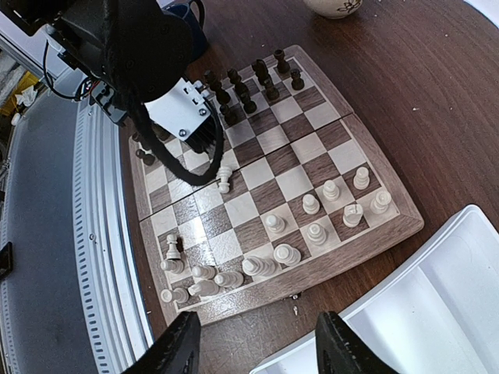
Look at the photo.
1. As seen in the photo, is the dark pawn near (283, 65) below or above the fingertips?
Above.
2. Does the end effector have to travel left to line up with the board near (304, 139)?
No.
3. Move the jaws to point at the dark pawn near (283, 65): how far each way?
3.5 centimeters to the right, 10.0 centimeters up.
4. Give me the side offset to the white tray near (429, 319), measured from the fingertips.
17.1 centimeters to the right.
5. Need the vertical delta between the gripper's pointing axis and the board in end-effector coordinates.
2.0 centimeters up.
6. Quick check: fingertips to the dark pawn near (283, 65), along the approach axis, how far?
28.5 centimeters.
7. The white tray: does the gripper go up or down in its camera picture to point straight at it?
Down.
